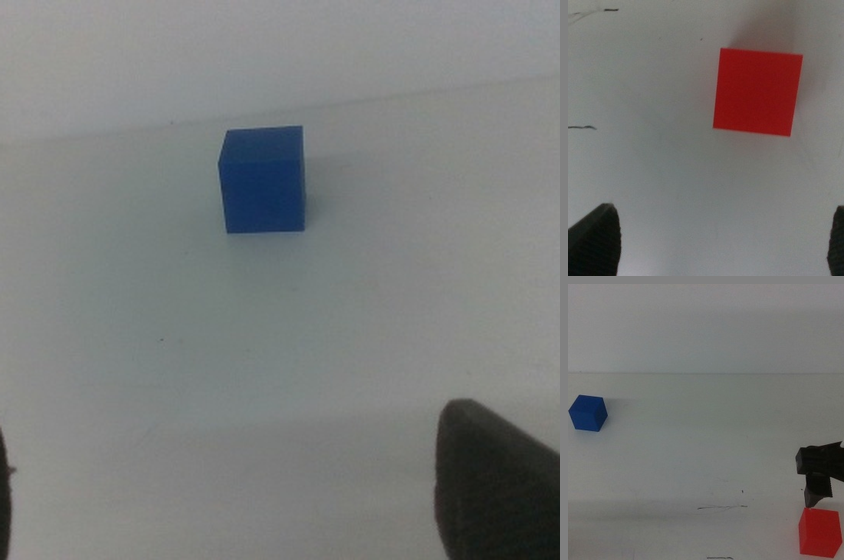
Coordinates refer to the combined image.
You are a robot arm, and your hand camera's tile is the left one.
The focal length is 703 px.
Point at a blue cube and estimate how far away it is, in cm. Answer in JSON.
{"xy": [263, 181], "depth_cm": 40.9}
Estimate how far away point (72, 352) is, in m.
0.366
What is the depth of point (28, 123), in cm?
60.4
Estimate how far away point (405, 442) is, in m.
0.288
